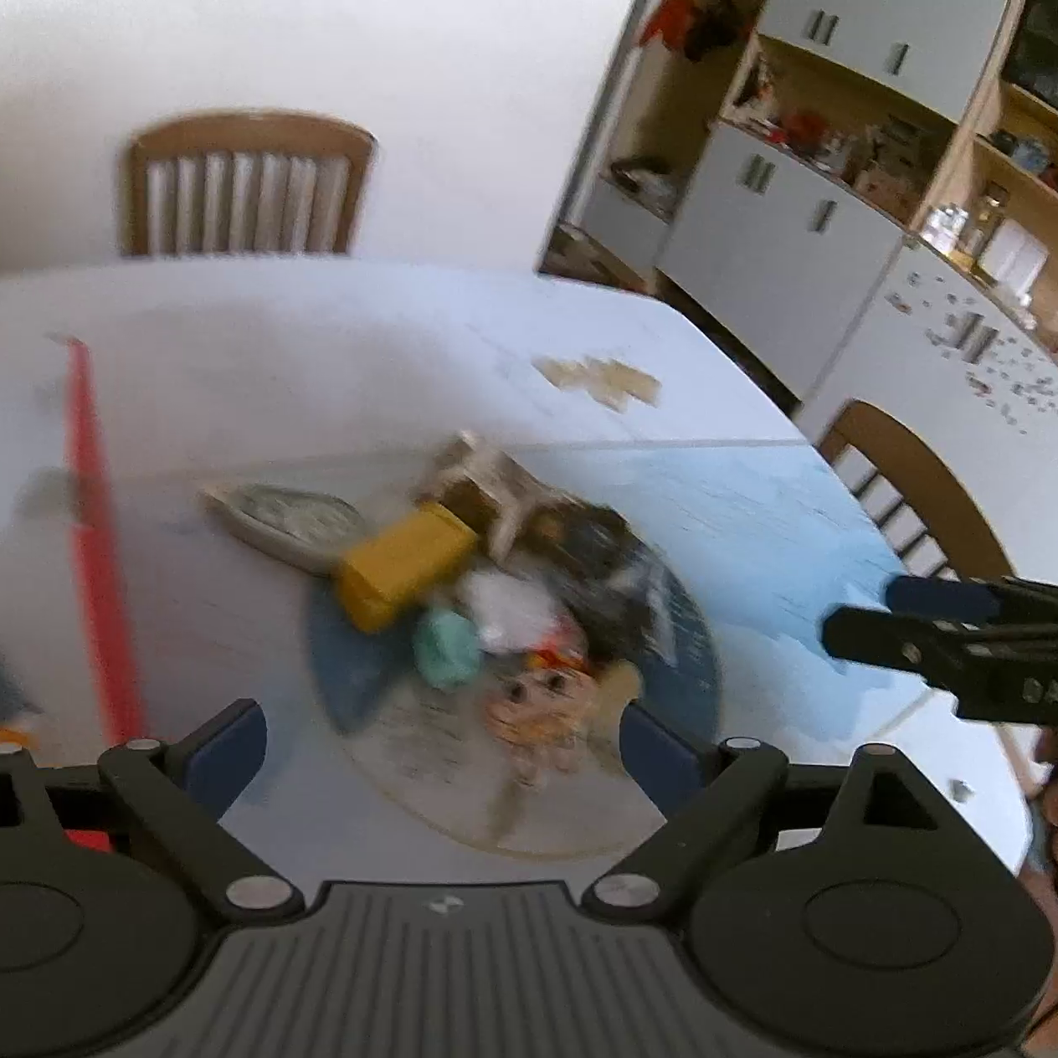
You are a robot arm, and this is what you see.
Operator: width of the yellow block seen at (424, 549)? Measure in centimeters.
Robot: 4
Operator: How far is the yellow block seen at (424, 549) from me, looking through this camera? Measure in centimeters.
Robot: 31
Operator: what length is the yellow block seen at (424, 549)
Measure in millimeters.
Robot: 76
